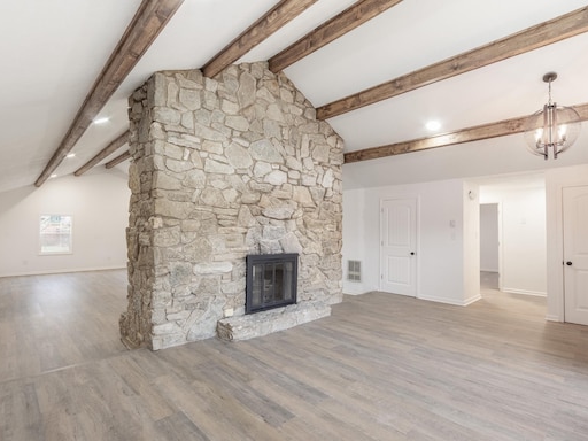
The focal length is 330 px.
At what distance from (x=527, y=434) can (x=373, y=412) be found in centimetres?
99

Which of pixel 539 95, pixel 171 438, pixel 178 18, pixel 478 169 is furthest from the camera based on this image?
pixel 478 169

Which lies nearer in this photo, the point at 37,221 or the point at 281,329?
the point at 281,329

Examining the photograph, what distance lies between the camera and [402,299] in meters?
6.28

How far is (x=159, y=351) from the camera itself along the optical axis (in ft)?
11.7

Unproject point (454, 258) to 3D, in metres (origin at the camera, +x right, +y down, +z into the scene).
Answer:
(2.94, 0.70, 5.95)

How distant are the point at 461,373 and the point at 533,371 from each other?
723mm

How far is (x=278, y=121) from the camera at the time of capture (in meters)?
4.91

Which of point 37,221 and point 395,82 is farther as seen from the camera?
point 37,221

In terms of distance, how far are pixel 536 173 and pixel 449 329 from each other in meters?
2.90

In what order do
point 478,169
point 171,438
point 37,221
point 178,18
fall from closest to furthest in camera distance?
point 171,438
point 178,18
point 478,169
point 37,221

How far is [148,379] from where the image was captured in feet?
9.68

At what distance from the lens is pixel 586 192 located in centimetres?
457

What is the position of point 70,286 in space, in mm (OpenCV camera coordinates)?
(-5353, 1587, 8150)

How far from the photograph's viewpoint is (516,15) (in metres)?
3.00

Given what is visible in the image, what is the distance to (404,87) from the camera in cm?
410

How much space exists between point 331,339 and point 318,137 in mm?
3213

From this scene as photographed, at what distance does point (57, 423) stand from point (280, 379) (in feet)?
5.31

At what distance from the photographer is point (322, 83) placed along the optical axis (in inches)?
191

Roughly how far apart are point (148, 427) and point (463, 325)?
13.4 feet

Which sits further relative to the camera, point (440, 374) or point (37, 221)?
point (37, 221)

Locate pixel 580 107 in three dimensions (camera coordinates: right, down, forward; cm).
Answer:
(332, -131, 371)

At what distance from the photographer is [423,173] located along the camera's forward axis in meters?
6.10
